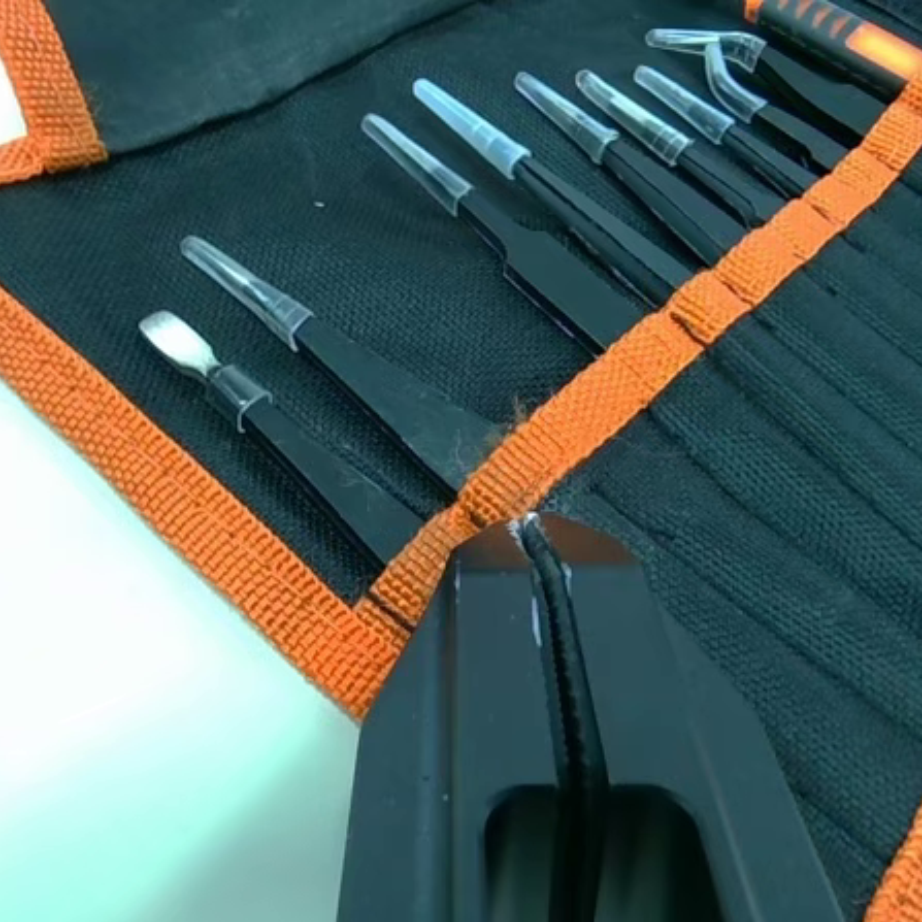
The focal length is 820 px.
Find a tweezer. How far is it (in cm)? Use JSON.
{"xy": [572, 293], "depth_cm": 13.1}
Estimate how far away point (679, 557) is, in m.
0.110
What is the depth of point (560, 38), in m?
0.157
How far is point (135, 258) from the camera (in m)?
0.121
